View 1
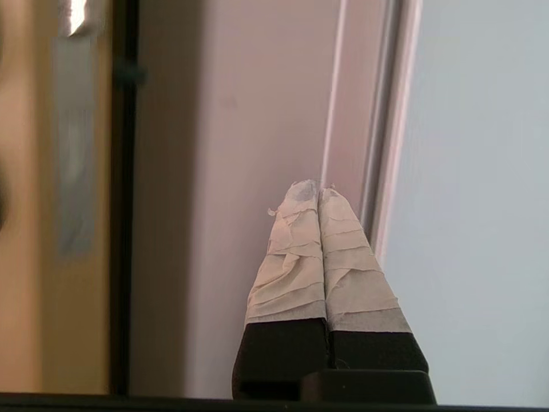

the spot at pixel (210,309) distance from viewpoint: 43.3 centimetres
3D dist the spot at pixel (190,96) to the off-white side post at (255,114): 7.8 centimetres
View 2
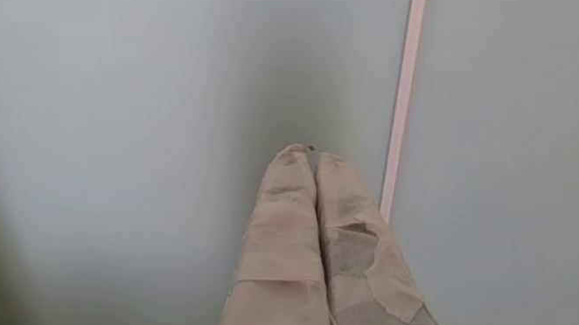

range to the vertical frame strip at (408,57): 59.3 centimetres
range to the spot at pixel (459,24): 58.2 centimetres
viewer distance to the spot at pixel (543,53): 60.5 centimetres
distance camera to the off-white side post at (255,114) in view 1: 37.9 centimetres
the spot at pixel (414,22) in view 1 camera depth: 35.1 centimetres
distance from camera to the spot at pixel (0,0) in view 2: 53.5 centimetres
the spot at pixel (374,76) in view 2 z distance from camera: 60.2 centimetres
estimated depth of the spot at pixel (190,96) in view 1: 40.1 centimetres
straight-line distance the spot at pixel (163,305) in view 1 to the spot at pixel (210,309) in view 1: 6.8 centimetres
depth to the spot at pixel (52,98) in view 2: 58.4 centimetres
